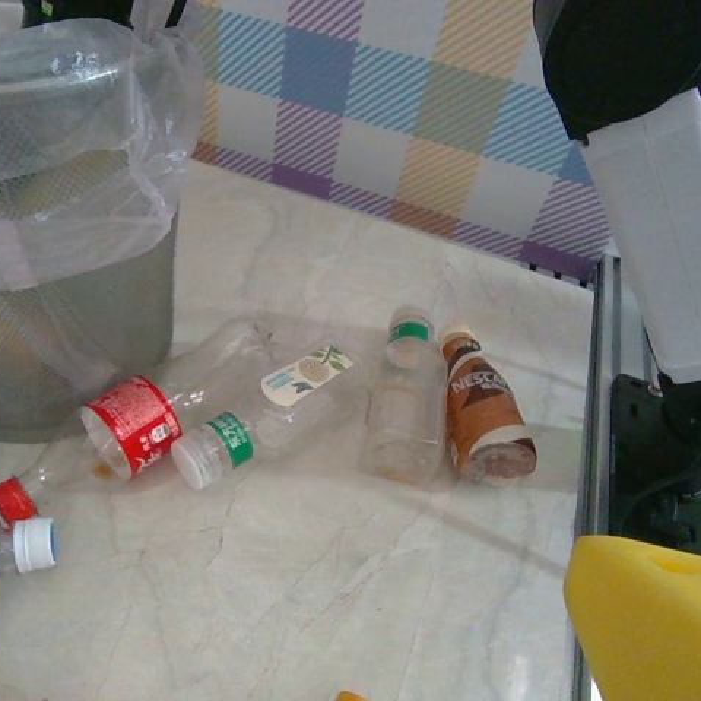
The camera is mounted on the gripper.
**Which way should I push the brown bottle @ column 484, row 422 to get it closer to the red-labelled bottle @ column 139, row 427: left or right, from the camera's view?**
left

**If the brown bottle @ column 484, row 422 gets towed away from the middle of the image, which side goes last, right or left?**
left

